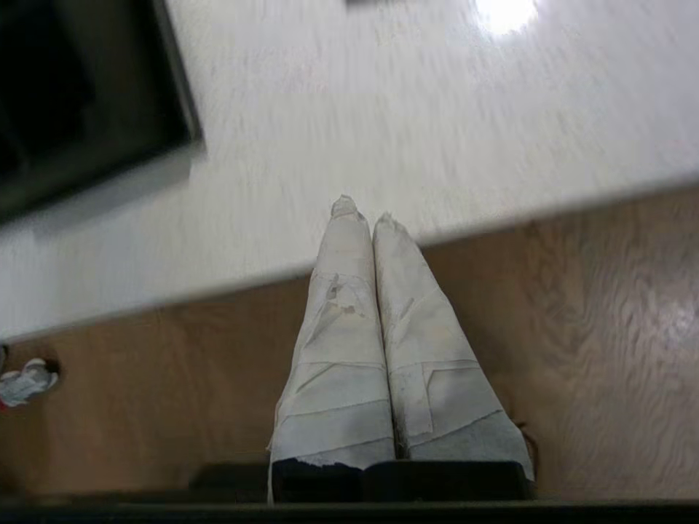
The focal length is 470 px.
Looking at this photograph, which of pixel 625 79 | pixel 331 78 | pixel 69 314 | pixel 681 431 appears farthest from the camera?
pixel 681 431

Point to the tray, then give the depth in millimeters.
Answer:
(7, 109), 365 millimeters

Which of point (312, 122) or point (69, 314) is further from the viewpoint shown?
point (69, 314)

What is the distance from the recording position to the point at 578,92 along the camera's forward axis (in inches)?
9.80

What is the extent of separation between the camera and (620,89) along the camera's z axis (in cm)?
24.3

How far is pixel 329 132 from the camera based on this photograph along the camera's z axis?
29.7 cm

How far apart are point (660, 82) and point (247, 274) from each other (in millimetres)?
259

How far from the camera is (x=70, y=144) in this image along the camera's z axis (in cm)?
35.5

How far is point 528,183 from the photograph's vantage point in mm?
260

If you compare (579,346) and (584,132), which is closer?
(584,132)

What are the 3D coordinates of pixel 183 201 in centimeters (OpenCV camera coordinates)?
(-12.2, -4.4, 33.9)

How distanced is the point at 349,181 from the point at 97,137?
20.2 centimetres

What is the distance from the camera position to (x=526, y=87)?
258mm

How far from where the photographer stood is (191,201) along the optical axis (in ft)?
1.104

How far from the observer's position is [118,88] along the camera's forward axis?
33.1cm

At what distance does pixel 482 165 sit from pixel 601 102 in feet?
0.213

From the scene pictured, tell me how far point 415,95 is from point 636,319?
882 mm

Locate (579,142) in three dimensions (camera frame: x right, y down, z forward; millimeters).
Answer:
(119, -62, 250)
